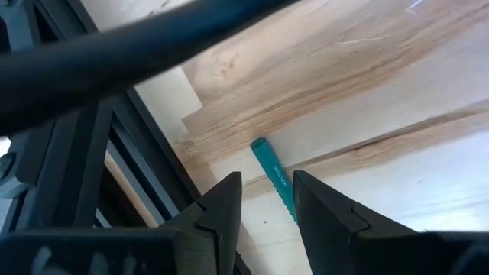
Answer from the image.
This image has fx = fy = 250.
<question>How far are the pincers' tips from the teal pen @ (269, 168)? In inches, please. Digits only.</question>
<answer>0.3</answer>
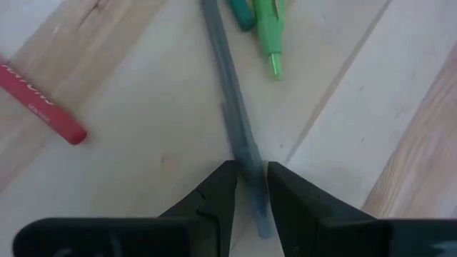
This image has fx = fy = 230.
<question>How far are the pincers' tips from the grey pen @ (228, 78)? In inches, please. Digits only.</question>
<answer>1.7</answer>
